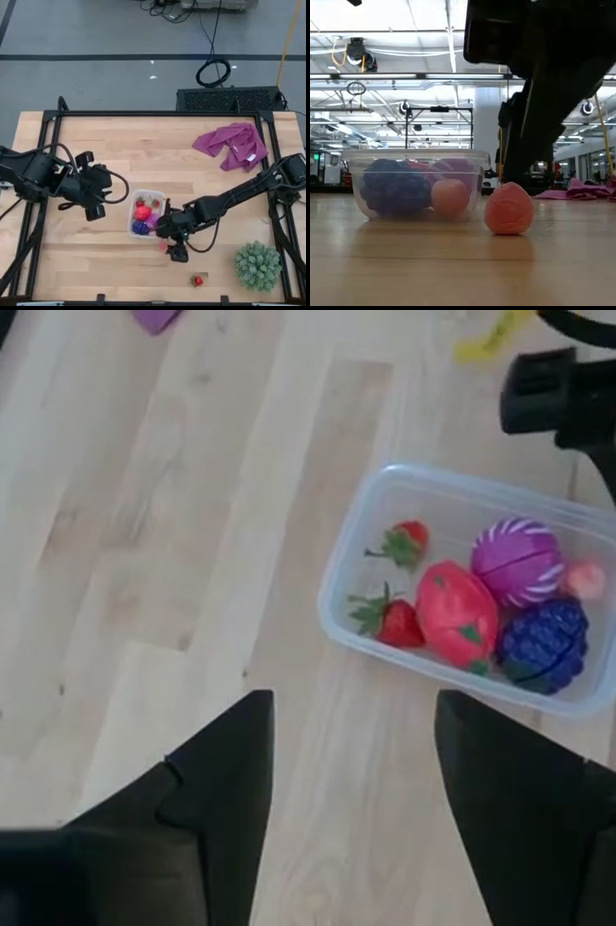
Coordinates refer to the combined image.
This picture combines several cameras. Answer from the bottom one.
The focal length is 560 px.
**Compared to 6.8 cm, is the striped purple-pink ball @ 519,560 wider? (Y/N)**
N.

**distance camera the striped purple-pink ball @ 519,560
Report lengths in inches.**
The striped purple-pink ball @ 519,560 sits about 12.7 in away.

